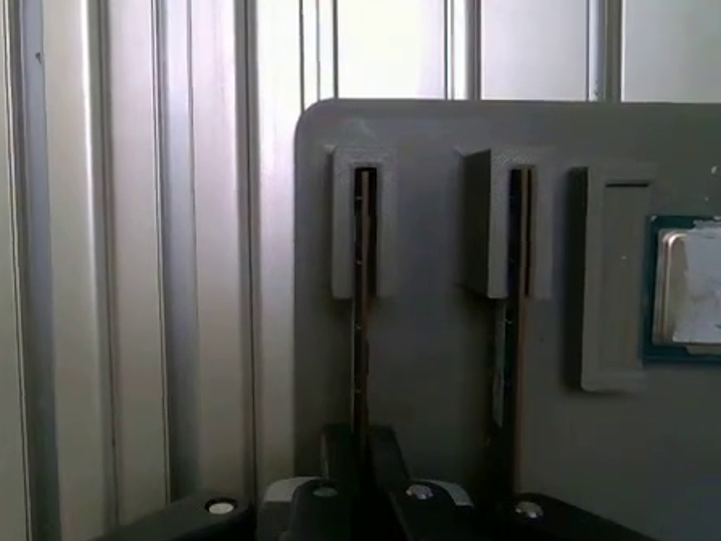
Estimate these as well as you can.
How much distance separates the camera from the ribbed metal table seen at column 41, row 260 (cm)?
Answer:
Approx. 16.8 cm
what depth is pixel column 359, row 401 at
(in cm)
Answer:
Approx. 16.7 cm
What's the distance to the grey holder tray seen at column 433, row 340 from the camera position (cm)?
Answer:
Approx. 17.1 cm
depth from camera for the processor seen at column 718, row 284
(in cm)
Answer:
Approx. 16.5 cm
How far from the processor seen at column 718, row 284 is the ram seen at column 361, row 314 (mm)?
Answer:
Approx. 90 mm
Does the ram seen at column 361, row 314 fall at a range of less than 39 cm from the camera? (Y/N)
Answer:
Y
